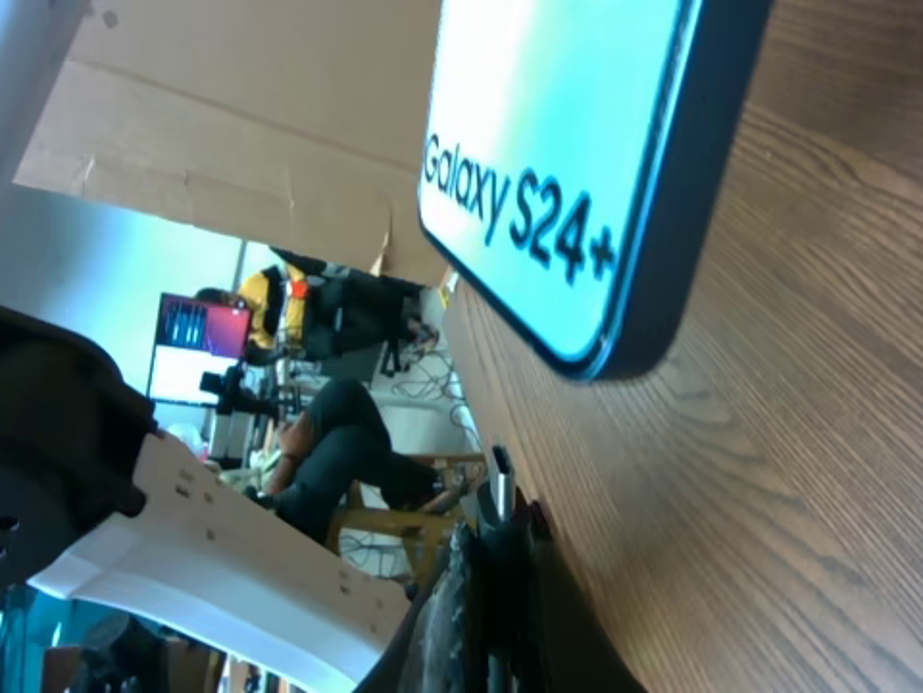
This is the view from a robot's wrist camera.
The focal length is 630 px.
Find the gripper displacement, left-right and up-down in the camera view, that aligns it with the phone. [centimeters] No need to be exact. Answer: right by 1 cm; up by 7 cm
